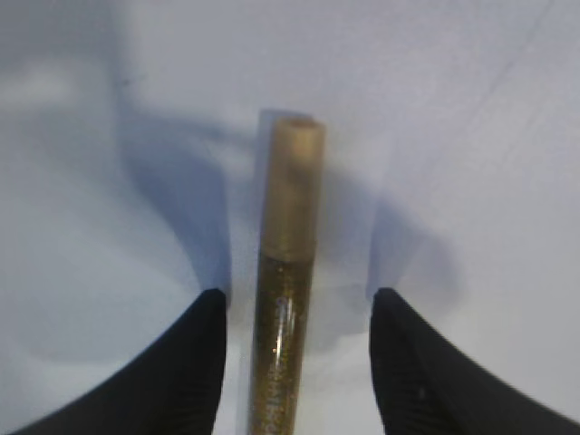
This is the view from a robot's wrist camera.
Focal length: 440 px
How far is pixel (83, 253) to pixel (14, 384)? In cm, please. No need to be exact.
5 centimeters
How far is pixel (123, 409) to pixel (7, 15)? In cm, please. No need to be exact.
8 centimeters
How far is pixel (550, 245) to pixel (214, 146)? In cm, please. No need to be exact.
9 centimeters
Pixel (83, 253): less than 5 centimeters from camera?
no
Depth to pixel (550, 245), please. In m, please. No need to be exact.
0.12 meters
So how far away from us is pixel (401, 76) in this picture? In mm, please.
100 millimeters
